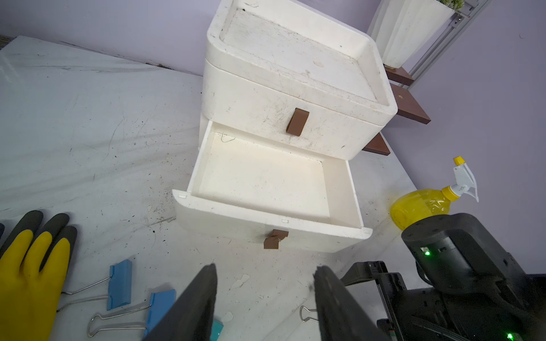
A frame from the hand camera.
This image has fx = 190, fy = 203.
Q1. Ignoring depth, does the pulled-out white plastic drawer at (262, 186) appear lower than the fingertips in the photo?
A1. No.

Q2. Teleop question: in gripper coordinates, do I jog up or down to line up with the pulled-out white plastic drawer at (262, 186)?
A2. Down.

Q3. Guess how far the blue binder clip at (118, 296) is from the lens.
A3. Approx. 25.1 cm.

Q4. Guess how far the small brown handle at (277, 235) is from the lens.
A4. Approx. 24.7 cm.

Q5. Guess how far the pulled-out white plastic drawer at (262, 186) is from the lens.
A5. Approx. 33.1 cm.

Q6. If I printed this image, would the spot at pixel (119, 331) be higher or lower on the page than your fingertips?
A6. Lower.

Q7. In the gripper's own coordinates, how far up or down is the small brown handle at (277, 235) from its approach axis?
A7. Down: 9.6 cm.

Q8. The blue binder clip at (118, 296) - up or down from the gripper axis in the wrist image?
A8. Down.

